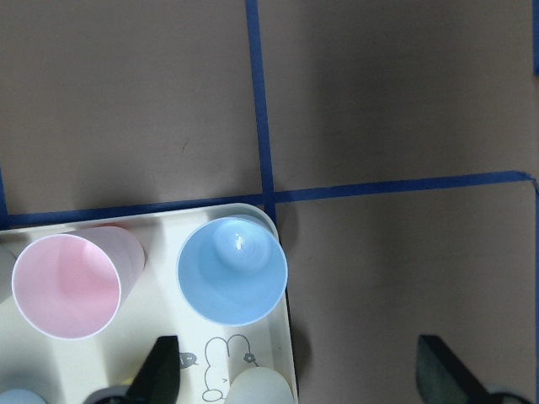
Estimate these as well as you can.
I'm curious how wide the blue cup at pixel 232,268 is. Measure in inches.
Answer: ~3.1 inches
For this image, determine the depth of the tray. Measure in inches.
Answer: ~13.8 inches
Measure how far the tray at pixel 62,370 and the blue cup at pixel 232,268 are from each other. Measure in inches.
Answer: ~7.2 inches
